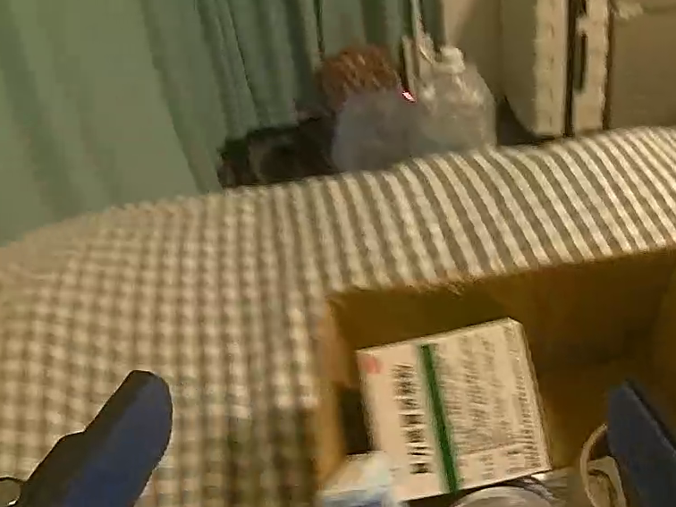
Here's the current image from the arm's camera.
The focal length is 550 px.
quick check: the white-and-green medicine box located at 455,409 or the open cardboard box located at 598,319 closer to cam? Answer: white-and-green medicine box
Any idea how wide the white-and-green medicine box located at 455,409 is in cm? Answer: 8.3
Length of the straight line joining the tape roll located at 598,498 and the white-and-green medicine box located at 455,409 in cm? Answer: 11.9
